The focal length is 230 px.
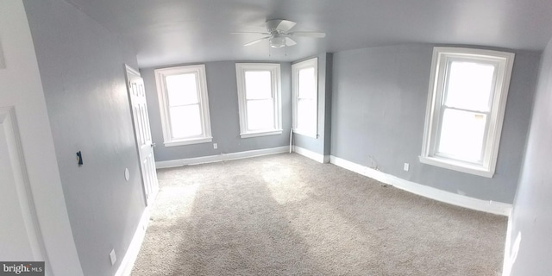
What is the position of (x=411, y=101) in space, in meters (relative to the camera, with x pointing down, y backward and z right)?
(-0.53, -3.37, 1.98)

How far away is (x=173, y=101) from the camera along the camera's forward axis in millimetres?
4980

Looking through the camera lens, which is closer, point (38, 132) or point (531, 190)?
point (38, 132)

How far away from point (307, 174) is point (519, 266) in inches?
118

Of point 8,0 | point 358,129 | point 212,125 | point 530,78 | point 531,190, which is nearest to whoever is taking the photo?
point 8,0

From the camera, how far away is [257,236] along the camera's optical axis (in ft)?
8.37

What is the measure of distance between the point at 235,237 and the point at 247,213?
20.0 inches

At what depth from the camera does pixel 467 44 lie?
9.08ft

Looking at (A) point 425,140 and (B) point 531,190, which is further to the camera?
(A) point 425,140

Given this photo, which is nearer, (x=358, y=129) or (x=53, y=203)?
(x=53, y=203)

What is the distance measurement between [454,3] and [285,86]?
13.6 ft

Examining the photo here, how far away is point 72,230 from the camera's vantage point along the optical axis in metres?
1.32

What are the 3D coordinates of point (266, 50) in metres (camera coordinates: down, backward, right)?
(-1.49, -3.93, -0.15)

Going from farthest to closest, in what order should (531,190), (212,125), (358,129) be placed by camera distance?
1. (212,125)
2. (358,129)
3. (531,190)

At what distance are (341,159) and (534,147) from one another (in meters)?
2.88

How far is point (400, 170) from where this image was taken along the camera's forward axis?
3621 mm

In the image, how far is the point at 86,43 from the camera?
1.77 metres

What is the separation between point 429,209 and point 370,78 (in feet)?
7.11

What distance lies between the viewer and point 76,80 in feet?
5.06

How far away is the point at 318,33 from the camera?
7.99 ft

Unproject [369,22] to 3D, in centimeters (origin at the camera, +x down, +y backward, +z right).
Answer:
(-110, -221, 89)

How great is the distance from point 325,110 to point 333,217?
2.42 metres

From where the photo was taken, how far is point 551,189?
1165 mm
